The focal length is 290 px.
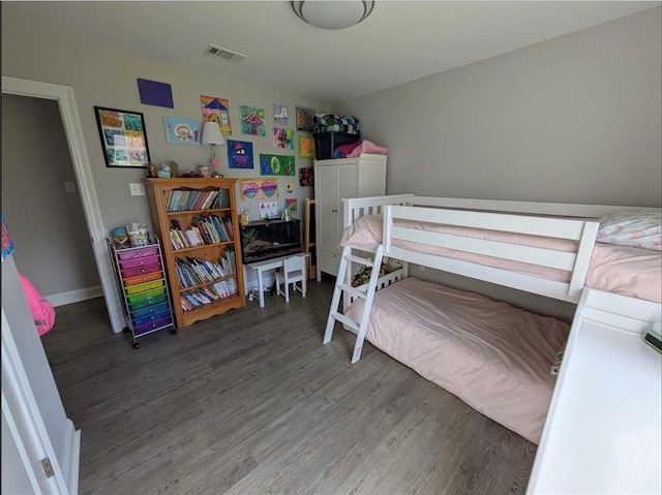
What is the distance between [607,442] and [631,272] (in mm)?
677

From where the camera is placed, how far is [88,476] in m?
1.41

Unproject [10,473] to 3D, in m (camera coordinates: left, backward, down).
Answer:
(1.00, -0.89, 0.71)

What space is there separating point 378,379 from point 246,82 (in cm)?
303

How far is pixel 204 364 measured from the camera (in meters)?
2.18

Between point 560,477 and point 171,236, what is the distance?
289 cm

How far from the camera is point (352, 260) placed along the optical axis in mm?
2404

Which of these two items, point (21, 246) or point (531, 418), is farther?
point (21, 246)

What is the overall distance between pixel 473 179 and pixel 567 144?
2.23ft

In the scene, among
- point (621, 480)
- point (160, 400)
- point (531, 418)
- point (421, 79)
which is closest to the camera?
point (621, 480)

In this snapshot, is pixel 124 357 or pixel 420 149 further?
pixel 420 149

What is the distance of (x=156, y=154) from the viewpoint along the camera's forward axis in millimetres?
2568

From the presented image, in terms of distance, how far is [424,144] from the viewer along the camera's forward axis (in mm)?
2883

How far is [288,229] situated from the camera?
3.46 m

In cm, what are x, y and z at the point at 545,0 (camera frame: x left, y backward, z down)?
(-124, -166, -143)

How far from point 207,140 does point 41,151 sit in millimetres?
1796

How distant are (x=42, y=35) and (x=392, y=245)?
9.41 feet

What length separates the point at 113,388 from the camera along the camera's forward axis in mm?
1950

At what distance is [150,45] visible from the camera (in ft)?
7.20

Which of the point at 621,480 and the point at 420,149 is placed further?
the point at 420,149

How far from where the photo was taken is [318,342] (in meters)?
2.42

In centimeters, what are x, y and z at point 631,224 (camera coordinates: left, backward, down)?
(-141, -135, -11)

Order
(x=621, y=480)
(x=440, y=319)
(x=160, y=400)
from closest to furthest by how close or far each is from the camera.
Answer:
(x=621, y=480) → (x=160, y=400) → (x=440, y=319)
